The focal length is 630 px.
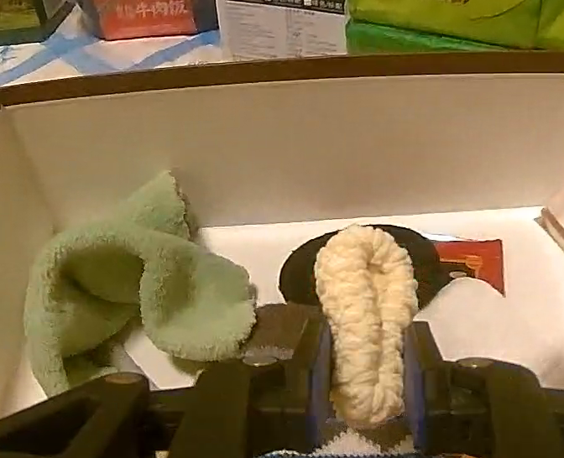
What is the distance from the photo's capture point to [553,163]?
13.88 inches

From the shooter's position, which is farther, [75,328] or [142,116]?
[142,116]

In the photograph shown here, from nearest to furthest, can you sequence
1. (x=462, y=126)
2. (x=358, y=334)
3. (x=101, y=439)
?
1. (x=101, y=439)
2. (x=358, y=334)
3. (x=462, y=126)

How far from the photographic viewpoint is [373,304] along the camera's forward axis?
0.149 m

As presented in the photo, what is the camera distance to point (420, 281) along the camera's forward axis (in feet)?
1.101

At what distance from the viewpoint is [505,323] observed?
319mm

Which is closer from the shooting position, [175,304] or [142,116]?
[175,304]

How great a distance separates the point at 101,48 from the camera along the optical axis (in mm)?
598

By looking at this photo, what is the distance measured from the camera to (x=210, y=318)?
0.311 meters

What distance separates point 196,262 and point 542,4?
26.0 centimetres

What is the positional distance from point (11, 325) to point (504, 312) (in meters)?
0.278

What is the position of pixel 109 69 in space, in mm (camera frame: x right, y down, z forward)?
(-166, -147, 565)

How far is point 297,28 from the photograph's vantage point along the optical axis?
0.486 m

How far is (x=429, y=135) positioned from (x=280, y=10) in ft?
0.664

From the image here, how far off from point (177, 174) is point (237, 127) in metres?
0.051

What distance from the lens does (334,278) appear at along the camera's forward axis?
154 millimetres

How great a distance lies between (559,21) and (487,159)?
0.340ft

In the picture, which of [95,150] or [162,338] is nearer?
[162,338]

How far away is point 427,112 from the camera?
0.332 metres

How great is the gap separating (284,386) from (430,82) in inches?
9.86

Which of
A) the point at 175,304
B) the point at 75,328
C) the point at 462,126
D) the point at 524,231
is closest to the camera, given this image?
the point at 75,328

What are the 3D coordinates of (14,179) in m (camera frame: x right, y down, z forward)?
(-0.159, -0.027, 0.346)

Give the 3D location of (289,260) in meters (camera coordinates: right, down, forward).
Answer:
(0.004, 0.017, 0.349)
